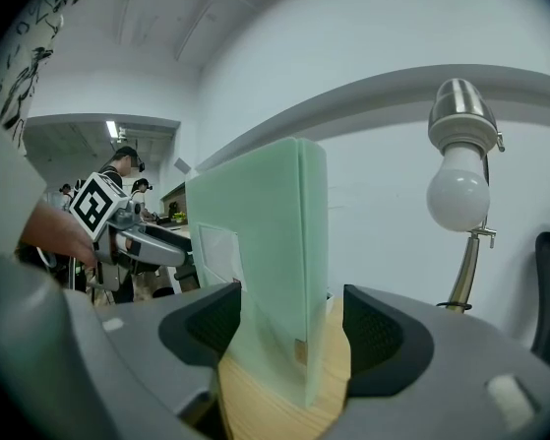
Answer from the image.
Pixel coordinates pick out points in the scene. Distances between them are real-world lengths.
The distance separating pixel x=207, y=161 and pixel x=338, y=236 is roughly 149.1cm.
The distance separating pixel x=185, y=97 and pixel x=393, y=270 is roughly 272.2cm.
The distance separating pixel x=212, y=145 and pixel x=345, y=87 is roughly 123.4cm.
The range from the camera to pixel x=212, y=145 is 128.3cm.
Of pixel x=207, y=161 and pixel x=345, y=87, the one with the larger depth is pixel x=207, y=161.
